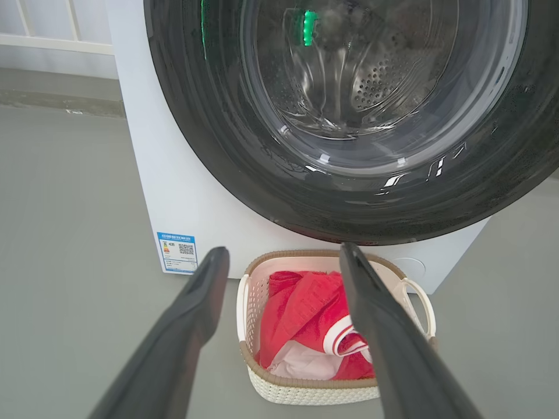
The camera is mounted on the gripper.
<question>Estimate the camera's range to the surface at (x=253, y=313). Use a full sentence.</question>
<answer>The camera sees the surface at (x=253, y=313) at a depth of 41.7 centimetres.</answer>
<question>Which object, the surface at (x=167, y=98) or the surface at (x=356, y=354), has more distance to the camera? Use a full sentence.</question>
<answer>Comparing the surface at (x=356, y=354) and the surface at (x=167, y=98), the more distant object is the surface at (x=356, y=354).</answer>
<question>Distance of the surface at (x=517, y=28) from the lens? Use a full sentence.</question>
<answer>From the lens, the surface at (x=517, y=28) is about 26.5 centimetres away.</answer>
